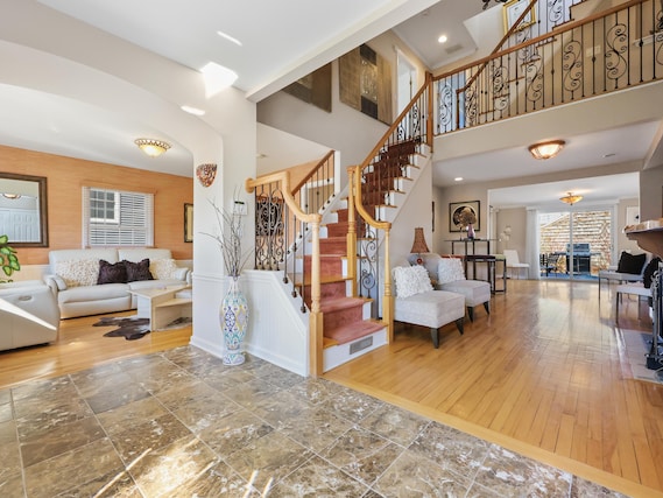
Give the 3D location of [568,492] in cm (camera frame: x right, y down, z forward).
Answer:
(100, 103, 128)

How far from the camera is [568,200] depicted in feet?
25.2

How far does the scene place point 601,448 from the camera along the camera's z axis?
1550 mm

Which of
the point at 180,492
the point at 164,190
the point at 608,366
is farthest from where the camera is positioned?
the point at 164,190

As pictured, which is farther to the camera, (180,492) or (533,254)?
(533,254)

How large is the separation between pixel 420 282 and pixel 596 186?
19.9 ft

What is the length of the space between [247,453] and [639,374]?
3012 millimetres

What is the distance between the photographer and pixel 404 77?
7.32 m

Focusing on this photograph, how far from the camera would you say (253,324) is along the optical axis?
2.98 metres

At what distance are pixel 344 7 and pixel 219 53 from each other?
112 cm

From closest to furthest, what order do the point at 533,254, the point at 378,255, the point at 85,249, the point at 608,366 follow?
the point at 608,366, the point at 378,255, the point at 85,249, the point at 533,254

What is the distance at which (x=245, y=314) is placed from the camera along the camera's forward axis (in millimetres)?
2775

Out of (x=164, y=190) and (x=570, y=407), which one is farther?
(x=164, y=190)

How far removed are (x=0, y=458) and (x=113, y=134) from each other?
4.09 meters

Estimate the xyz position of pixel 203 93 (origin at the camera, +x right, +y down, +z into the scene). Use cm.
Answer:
(-116, -141, 279)

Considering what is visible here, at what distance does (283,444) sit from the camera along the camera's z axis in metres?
1.62

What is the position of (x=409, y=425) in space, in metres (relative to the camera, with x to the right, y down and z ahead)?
(0.46, 1.03, 1.79)

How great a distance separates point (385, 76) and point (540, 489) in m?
6.19

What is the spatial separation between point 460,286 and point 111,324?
4.84m

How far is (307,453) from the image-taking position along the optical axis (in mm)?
1556

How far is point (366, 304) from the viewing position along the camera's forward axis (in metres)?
3.39

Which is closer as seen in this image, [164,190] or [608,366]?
[608,366]

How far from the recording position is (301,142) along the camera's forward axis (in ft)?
14.2
